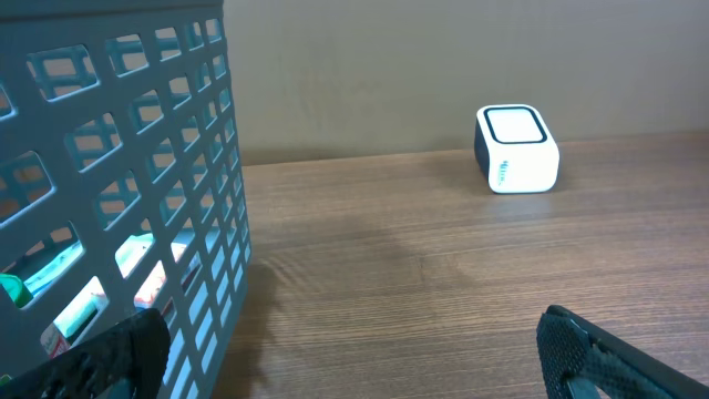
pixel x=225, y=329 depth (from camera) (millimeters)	291
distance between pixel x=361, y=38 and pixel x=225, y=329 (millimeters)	450
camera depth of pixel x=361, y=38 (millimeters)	547
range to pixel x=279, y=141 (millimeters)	632
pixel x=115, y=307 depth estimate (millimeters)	145
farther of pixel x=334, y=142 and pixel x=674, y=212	pixel x=334, y=142
